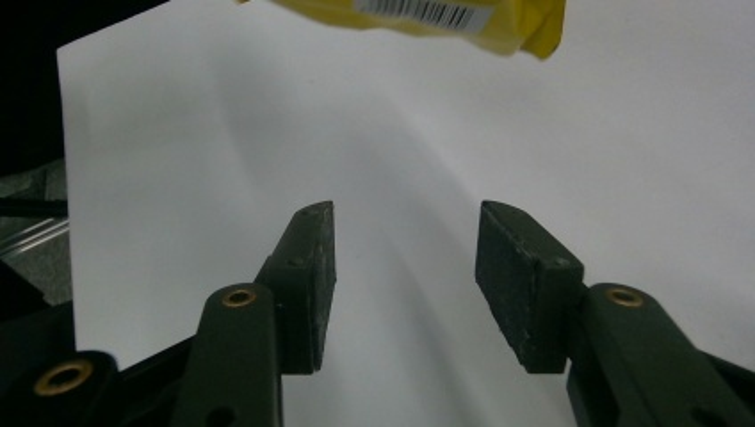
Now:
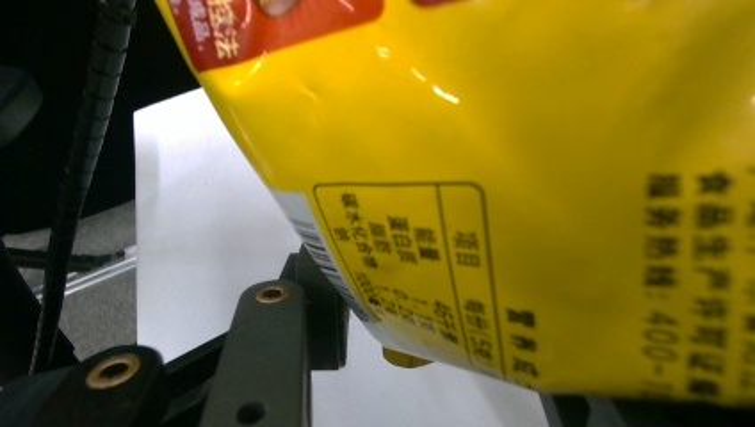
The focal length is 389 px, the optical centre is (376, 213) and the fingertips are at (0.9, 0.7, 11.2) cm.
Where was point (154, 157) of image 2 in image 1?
[82, 98]
